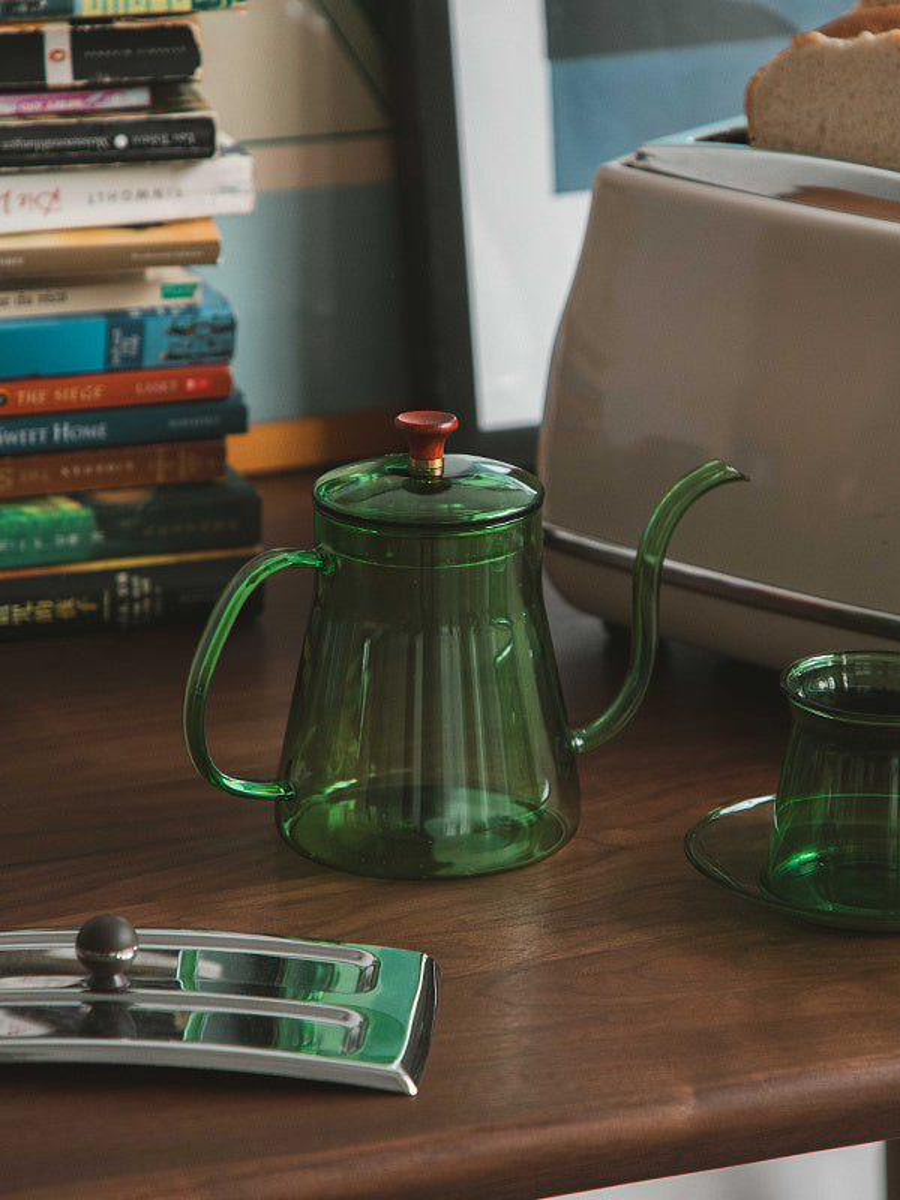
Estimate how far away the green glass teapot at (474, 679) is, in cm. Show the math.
Edges: (198, 770), (740, 476)
Real size: about 22.1 cm
Size in the image = sqrt((740 - 198)^2 + (770 - 476)^2) = 617 px
Focal length: about 3770 px
Distance from the camera = focal length * real size / size in the image = 3770 * 22.1 / 617 = 135.0 cm
